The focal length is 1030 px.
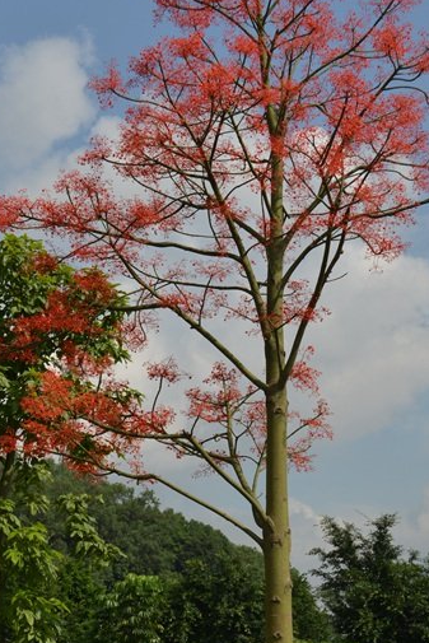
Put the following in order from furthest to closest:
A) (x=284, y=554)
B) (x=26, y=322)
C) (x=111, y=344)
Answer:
(x=111, y=344)
(x=26, y=322)
(x=284, y=554)

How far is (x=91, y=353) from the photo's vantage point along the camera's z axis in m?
10.3

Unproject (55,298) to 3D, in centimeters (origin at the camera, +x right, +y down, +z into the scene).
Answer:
(-124, -17, 812)

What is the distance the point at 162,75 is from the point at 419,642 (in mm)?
30037

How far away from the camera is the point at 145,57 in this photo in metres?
7.43

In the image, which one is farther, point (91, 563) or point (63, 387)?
point (91, 563)

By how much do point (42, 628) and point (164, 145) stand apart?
5.50m

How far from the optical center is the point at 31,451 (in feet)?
24.0

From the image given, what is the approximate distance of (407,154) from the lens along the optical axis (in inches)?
282

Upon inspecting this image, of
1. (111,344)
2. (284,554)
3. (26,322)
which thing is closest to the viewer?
(284,554)

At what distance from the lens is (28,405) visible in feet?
23.9

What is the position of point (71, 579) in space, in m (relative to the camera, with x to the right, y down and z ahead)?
(-1.59, 2.88, 11.37)

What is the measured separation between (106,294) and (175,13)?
214 cm

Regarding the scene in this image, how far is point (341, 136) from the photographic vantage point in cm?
707

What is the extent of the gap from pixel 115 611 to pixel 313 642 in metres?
8.79

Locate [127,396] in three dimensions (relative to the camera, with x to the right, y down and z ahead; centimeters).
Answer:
(-72, 63, 858)

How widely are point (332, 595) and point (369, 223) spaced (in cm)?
3128

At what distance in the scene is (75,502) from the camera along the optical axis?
1108 centimetres

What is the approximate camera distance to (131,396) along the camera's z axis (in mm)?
8864

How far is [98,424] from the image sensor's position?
705cm

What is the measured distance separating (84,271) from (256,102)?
185 centimetres

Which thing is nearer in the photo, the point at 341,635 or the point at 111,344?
the point at 111,344
